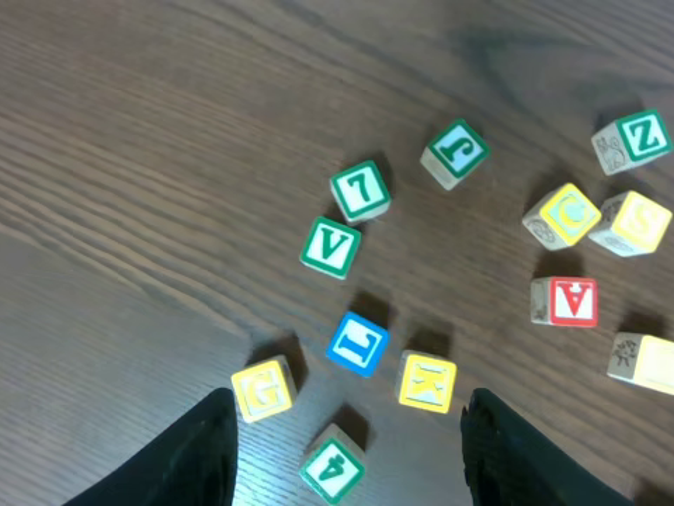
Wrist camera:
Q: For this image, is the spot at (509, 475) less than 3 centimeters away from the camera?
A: No.
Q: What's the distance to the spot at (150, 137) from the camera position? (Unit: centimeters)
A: It's roughly 32.3 centimeters from the lens.
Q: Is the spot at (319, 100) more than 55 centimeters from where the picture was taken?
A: No.
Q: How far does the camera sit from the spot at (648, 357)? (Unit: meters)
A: Approximately 0.268 meters.
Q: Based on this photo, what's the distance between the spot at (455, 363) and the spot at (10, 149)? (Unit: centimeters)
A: Straight line: 34.3 centimeters.
